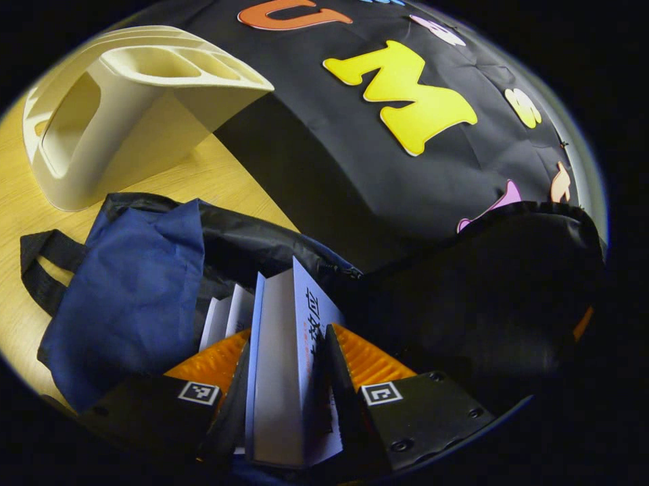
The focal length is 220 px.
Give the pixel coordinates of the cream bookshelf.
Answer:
[130,108]

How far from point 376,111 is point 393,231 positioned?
0.325m

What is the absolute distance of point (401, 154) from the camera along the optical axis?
0.423 m

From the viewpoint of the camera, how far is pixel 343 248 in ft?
1.772

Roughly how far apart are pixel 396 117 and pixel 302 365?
1.725ft

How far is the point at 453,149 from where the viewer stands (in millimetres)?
410

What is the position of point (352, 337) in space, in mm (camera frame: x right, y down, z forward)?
(20, 69, 126)

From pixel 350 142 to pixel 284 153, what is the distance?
14.6 cm

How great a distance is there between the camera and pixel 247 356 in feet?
0.323

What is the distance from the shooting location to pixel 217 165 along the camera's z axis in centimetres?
34.3

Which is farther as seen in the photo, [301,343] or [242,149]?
[242,149]

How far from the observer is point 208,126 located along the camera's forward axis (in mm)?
192

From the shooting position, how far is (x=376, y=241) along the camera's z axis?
518 mm

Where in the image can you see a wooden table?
(1, 202)

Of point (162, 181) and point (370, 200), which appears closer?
point (162, 181)

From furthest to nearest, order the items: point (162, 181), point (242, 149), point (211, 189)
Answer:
point (242, 149)
point (211, 189)
point (162, 181)

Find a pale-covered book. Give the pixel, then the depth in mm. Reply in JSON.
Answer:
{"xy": [279, 378], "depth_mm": 89}

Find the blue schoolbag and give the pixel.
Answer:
(130, 297)

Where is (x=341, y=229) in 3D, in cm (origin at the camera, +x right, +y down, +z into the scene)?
(4.2, -3.7, 51.1)

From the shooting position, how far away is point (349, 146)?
419mm

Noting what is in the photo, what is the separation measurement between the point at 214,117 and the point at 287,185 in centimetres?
28.6
